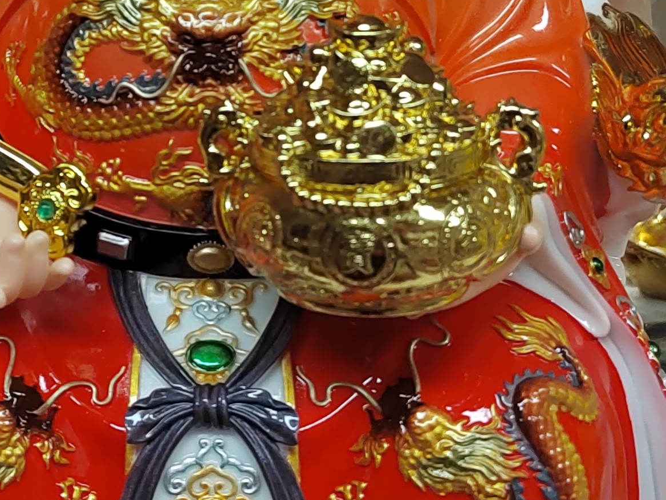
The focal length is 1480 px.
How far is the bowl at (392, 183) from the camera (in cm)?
47.3
